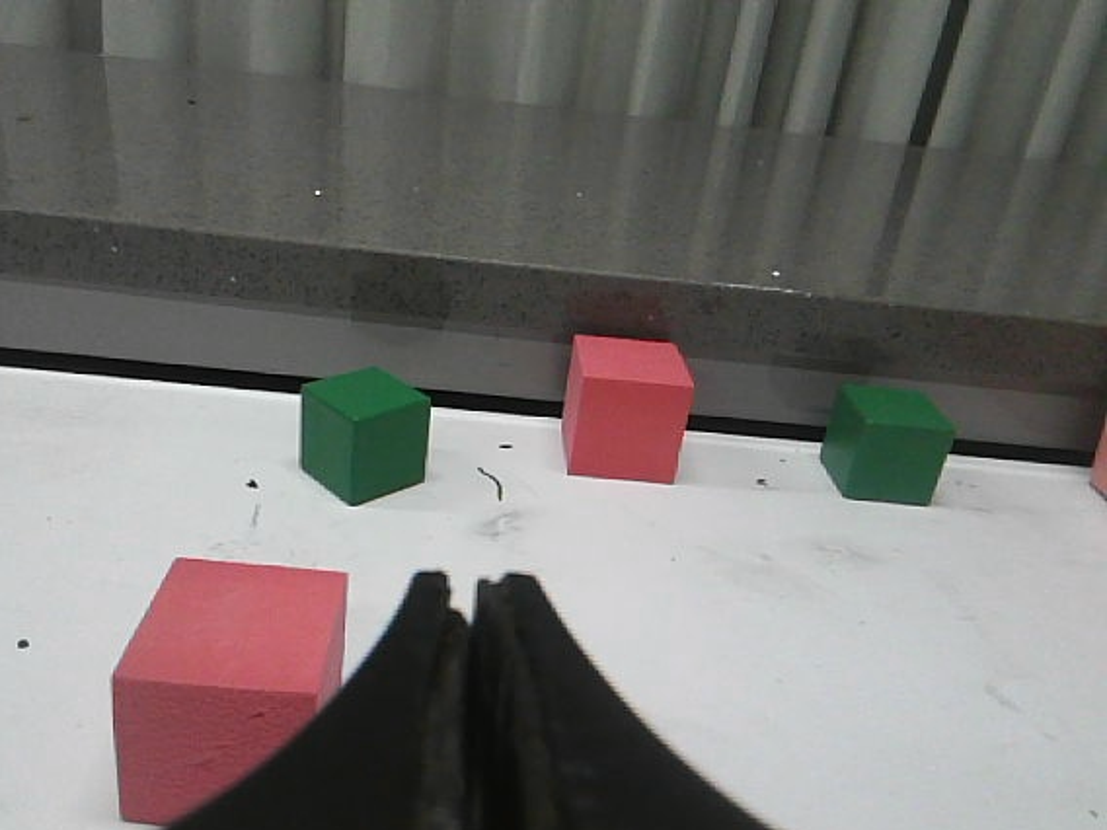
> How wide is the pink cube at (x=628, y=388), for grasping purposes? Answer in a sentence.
Side to side, the width of the pink cube at (x=628, y=388) is about 66 mm.
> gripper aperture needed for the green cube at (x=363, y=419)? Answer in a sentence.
Edge to edge, the green cube at (x=363, y=419) spans 64 mm.
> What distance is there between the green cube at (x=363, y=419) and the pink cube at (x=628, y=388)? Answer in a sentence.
The Euclidean distance from the green cube at (x=363, y=419) to the pink cube at (x=628, y=388) measures 142 mm.
